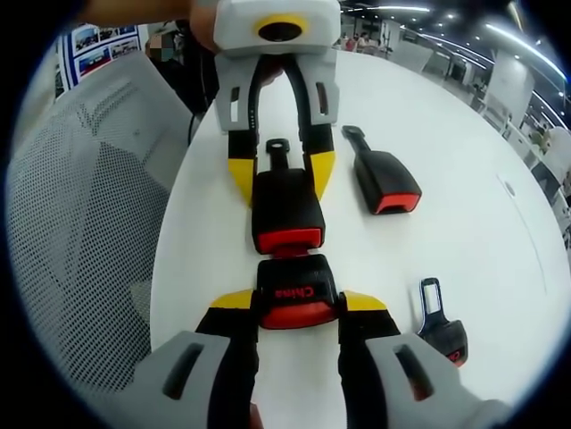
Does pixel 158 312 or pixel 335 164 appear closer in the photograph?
pixel 158 312

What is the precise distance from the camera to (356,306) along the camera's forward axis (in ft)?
0.29

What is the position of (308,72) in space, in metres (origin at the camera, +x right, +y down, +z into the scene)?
(0.012, -0.104, 0.111)

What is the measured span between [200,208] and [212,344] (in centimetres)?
14.8

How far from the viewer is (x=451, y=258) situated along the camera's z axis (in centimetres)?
14.3

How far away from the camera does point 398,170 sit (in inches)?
6.50

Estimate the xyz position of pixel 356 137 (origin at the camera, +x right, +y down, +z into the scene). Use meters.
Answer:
(0.086, -0.102, 0.228)

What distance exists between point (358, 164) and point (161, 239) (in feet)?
0.72

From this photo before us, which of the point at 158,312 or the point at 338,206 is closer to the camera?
the point at 158,312

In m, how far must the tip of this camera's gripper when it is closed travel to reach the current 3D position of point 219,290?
0.06

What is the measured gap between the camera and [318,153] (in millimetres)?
148

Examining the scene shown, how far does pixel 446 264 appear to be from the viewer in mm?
140

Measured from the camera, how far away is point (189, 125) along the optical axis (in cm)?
25.1

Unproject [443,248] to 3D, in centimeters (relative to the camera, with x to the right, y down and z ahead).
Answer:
(16.2, 3.6, 15.1)

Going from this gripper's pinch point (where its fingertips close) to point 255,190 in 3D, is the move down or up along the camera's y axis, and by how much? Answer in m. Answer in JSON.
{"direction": "up", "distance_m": 0.081}

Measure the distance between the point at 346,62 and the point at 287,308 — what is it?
0.90 metres

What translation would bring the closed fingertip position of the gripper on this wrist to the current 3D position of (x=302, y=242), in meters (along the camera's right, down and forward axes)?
(0.003, -0.042, 0.007)

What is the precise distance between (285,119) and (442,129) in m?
0.36

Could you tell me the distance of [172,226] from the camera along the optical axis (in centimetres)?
16.3

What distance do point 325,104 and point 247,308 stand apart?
14.7 centimetres

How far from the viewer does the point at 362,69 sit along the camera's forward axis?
1.737ft

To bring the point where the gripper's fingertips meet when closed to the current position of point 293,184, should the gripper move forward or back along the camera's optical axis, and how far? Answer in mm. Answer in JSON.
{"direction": "forward", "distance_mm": 26}

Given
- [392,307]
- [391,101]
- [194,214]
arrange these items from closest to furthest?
[392,307], [194,214], [391,101]

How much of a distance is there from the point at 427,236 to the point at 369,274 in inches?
3.36

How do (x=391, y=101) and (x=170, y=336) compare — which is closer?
(x=170, y=336)

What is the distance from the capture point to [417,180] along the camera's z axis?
20.5 centimetres

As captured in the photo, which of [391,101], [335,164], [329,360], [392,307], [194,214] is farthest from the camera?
[391,101]
